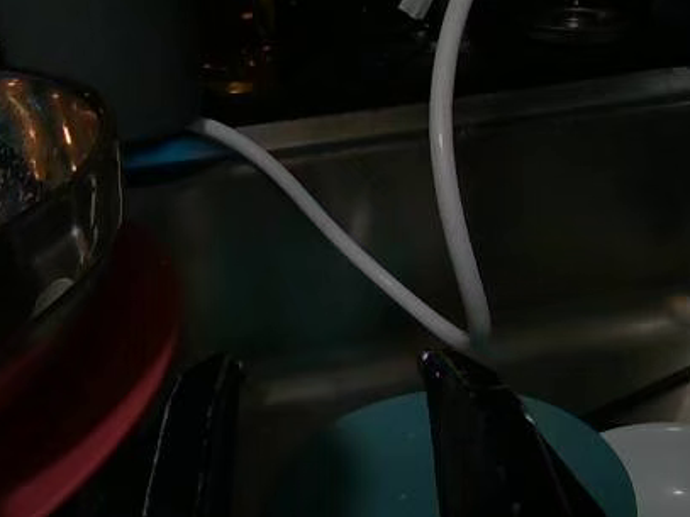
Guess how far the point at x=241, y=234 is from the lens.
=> 42.7 cm
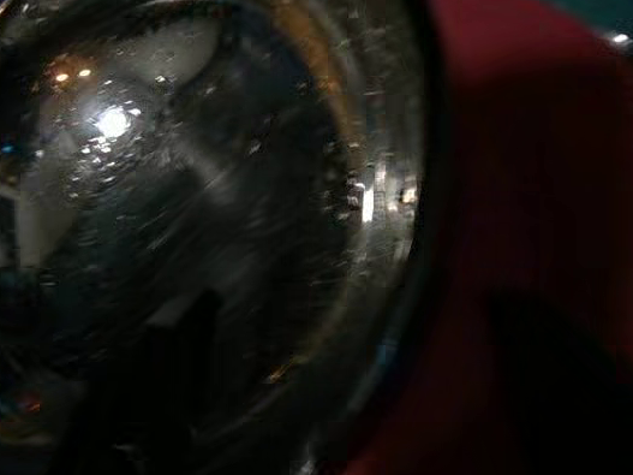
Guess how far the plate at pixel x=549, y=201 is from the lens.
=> 13.2 cm
